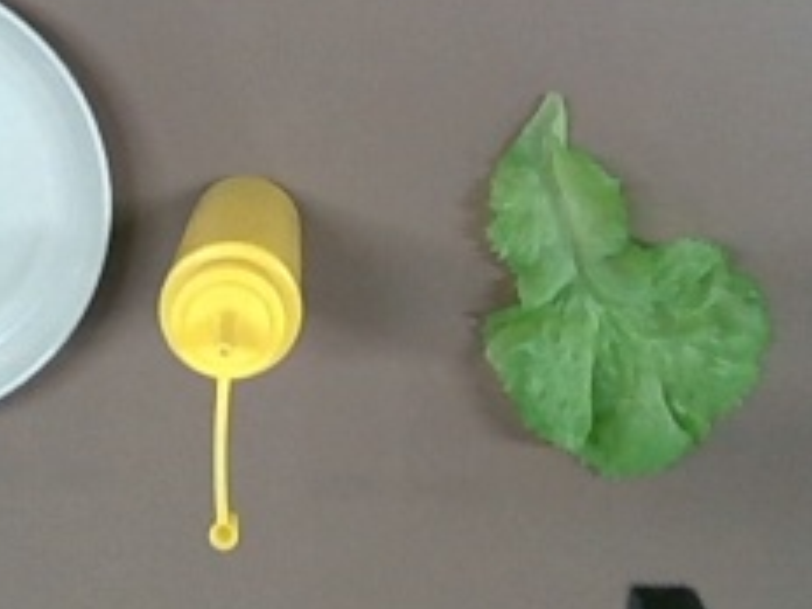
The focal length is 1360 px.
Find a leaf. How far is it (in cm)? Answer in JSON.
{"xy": [628, 344], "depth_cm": 58.9}
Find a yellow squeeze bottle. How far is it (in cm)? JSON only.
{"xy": [232, 309], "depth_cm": 44.1}
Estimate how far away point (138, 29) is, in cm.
57.9
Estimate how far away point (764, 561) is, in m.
0.618
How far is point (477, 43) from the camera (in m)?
0.582
